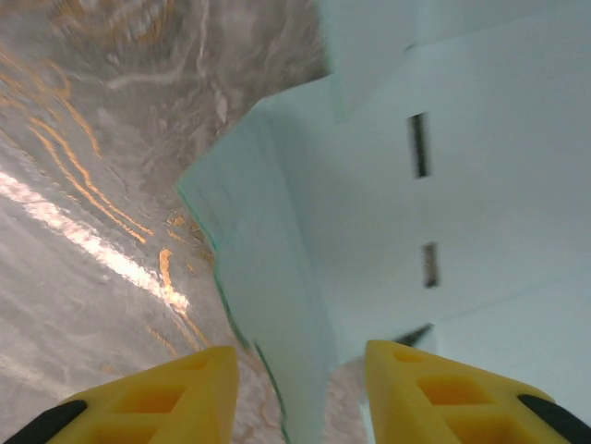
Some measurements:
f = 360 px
How far away from the viewer does pixel (521, 191) sit? Use centimeters.

Close to 12.7 centimetres.

Which of these two is further from the camera: pixel (317, 302), pixel (232, 364)?

Pixel (317, 302), it's more distant.

Check whether the distance from the camera to pixel (439, 146) exceeds 30 centimetres. (Y/N)

N

Measure the straight-line distance from pixel (187, 155) to pixel (521, 191). Use centimeters.

Roughly 11.4 centimetres.

Determine whether pixel (474, 112) is positioned at a distance of less than 30 centimetres from the camera. (Y/N)

Y

Please determine how far apart pixel (317, 302) and pixel (439, 146) are. Use centimeters.

approx 6.7 centimetres

